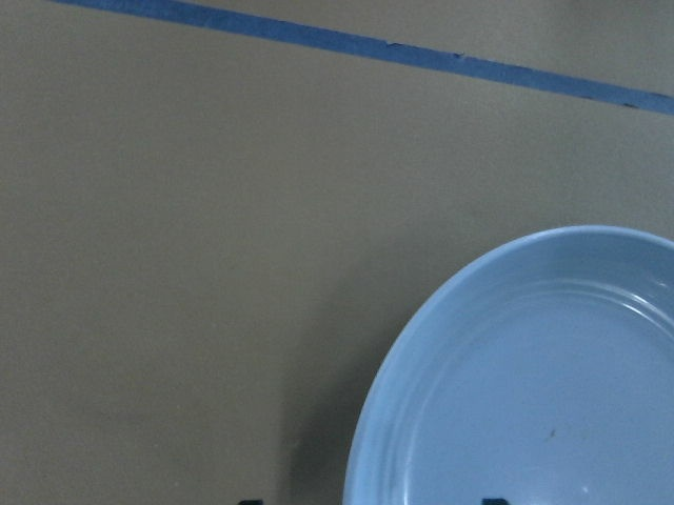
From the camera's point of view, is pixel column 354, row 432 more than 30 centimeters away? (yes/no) no
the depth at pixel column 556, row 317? 19.3 centimeters
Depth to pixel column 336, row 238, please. 18.6 centimeters
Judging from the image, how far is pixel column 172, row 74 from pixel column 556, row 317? 17.4 centimeters
